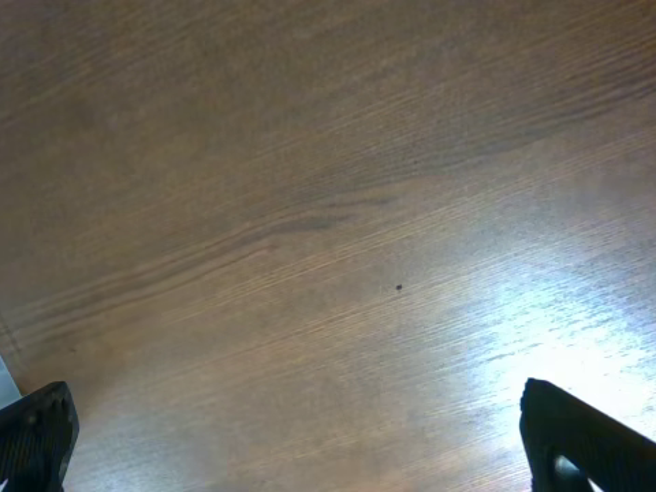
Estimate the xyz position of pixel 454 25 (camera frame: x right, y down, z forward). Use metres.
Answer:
(0.090, -0.158, 0.325)

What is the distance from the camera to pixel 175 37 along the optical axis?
32.0cm

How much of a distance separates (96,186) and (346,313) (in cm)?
22.5

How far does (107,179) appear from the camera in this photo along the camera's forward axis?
1.107 feet

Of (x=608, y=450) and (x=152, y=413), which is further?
(x=152, y=413)

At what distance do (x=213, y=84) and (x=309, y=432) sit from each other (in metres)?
0.297

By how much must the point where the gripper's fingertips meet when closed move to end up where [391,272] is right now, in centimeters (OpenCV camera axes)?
(5.8, -1.3, 26.4)

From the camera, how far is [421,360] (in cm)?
37.3

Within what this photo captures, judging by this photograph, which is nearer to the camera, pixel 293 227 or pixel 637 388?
pixel 293 227

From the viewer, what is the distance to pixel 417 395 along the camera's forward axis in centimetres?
37.9

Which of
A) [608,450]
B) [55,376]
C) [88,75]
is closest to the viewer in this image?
[608,450]

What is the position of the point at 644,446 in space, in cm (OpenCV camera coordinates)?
(4.5, 2.9, 6.8)

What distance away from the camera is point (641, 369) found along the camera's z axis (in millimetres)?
378

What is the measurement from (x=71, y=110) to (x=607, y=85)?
0.400 metres

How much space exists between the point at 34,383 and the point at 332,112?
13.59 inches

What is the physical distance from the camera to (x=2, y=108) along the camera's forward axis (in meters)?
0.325

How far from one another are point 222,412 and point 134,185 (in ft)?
0.674

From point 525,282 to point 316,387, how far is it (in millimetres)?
188

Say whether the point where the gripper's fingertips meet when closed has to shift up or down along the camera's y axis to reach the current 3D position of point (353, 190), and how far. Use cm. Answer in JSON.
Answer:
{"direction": "up", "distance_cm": 7.7}

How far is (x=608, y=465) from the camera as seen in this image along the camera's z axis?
0.069 m

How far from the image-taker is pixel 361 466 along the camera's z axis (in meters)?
0.390

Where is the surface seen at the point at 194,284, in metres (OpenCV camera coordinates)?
(-0.109, 0.032, 0.355)

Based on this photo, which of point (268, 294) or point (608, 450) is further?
point (268, 294)

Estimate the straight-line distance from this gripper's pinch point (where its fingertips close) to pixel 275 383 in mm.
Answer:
293

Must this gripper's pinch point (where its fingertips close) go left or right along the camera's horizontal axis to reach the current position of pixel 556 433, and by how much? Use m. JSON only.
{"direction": "right", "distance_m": 0.049}

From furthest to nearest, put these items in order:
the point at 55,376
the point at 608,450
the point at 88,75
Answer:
the point at 55,376 → the point at 88,75 → the point at 608,450

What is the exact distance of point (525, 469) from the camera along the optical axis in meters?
0.392
